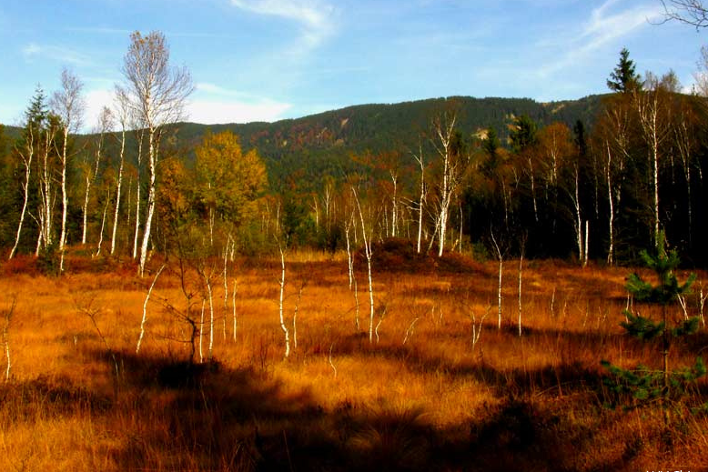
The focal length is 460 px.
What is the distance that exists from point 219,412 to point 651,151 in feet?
96.5

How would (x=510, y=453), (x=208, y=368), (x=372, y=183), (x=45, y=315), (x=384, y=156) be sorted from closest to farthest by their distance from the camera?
(x=510, y=453), (x=208, y=368), (x=45, y=315), (x=384, y=156), (x=372, y=183)

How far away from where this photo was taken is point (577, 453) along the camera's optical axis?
393cm

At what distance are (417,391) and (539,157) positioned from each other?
37.7 metres

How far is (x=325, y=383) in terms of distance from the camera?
579 centimetres

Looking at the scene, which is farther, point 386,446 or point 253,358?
point 253,358

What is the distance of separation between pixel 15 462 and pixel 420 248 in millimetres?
26992

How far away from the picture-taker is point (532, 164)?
41.3 meters

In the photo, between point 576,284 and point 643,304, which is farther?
point 576,284

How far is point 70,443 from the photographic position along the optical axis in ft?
13.4

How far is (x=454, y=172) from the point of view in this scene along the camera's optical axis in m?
29.9

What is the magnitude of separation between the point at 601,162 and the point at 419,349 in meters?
30.6

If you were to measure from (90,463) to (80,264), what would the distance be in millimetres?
22167

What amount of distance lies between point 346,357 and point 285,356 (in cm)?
94

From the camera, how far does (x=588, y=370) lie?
248 inches

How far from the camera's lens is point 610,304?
43.1 feet

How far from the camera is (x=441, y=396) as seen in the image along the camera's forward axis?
17.6ft

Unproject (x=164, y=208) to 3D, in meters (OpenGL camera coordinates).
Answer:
(-17.79, 2.56, -42.30)

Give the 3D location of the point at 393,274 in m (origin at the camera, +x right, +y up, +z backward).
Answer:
(1.97, -1.90, -23.01)

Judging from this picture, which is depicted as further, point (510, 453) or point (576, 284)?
point (576, 284)

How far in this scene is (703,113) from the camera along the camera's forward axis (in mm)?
30295

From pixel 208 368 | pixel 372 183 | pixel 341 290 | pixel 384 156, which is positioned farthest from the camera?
pixel 372 183

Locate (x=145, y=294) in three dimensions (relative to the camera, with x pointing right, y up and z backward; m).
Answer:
(-7.61, -2.12, -16.50)
